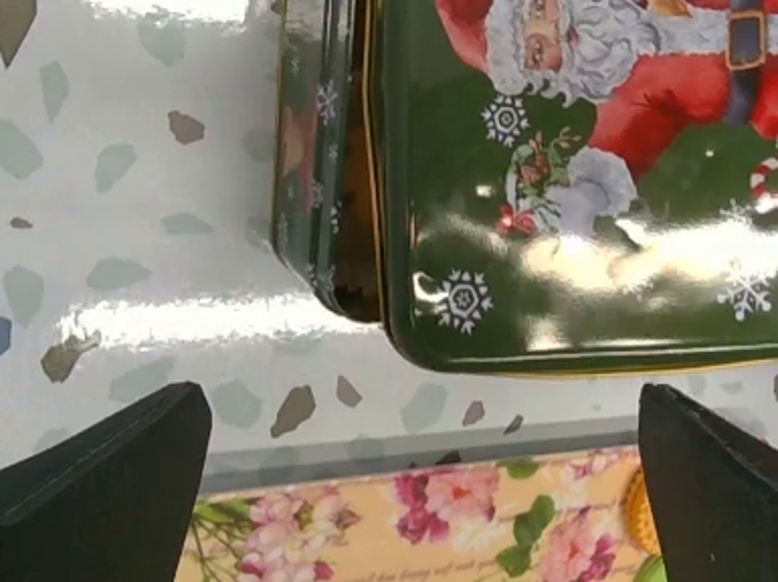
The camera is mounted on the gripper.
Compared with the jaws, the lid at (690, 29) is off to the right.
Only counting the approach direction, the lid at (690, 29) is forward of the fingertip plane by 8.6 cm.
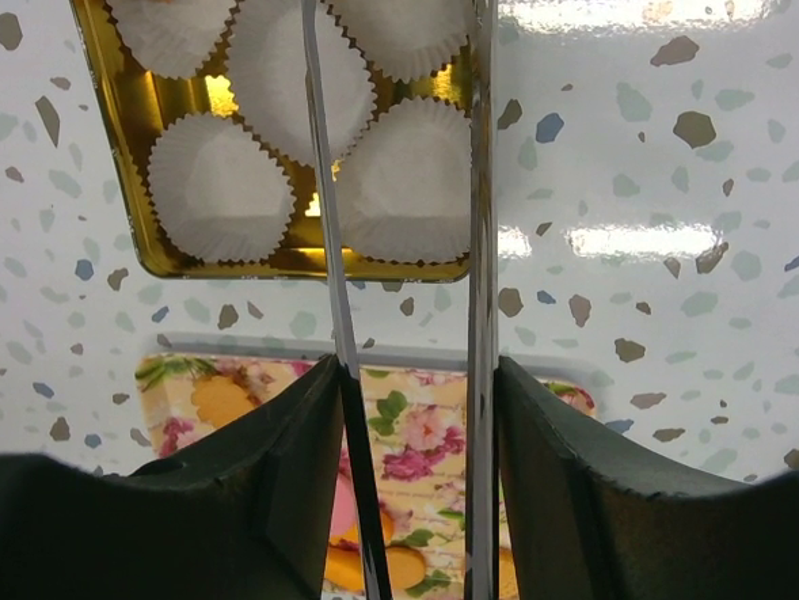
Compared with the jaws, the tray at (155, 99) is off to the left.
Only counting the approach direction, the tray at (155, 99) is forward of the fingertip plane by 15.7 cm.
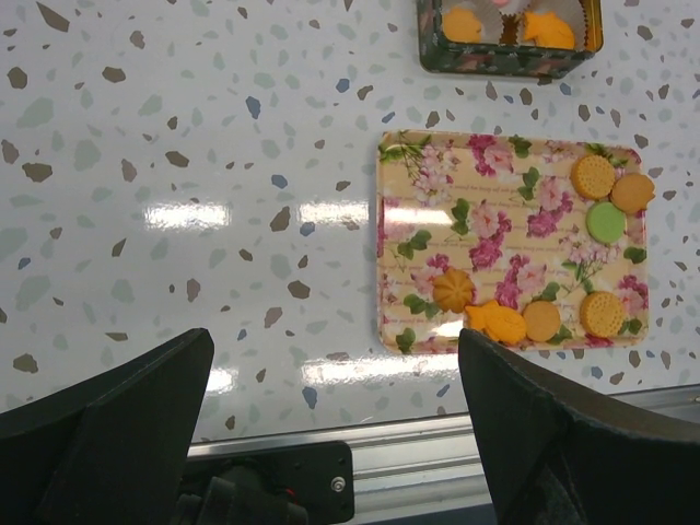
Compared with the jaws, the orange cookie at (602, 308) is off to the right.
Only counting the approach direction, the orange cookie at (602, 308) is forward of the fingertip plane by 17.6 cm.
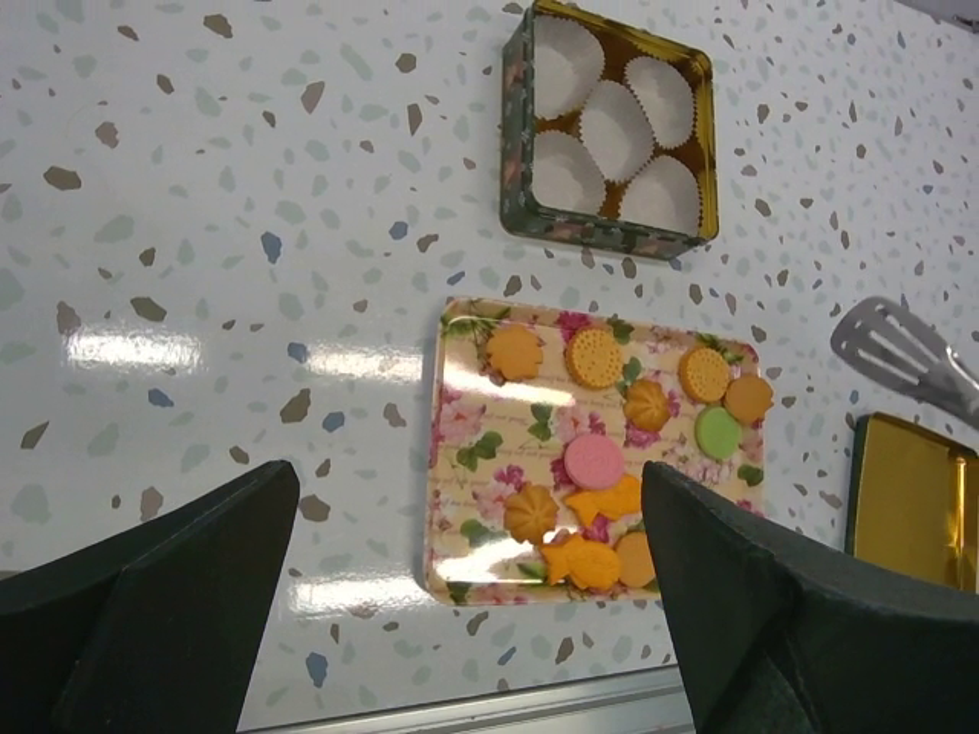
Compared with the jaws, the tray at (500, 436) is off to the right.
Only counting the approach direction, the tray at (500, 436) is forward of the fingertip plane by 17.4 cm.
